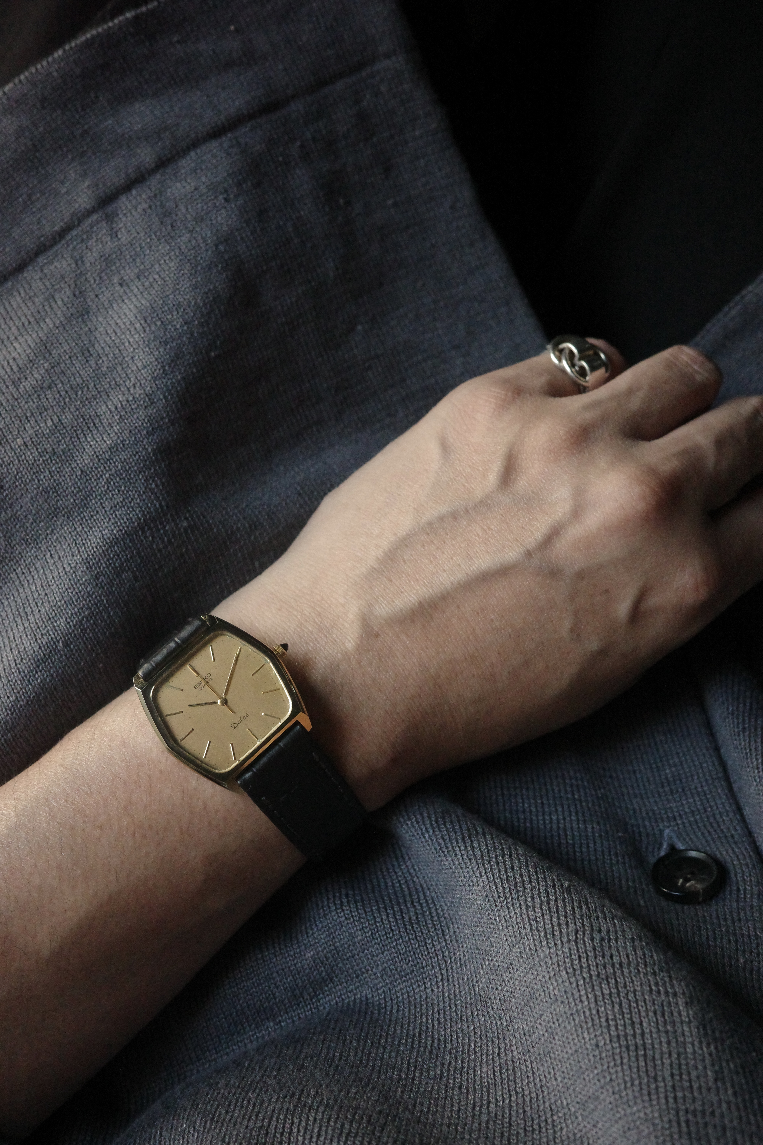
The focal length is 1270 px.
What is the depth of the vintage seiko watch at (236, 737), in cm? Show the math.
Endpoints: (177, 629), (344, 839)
Physical size: about 6.3 cm
Size in the image = sqrt((344 - 177)^2 + (839 - 629)^2) = 268 px
Depth = focal length * physical size / size in the image = 1270 * 6.3 / 268 = 29.9 cm
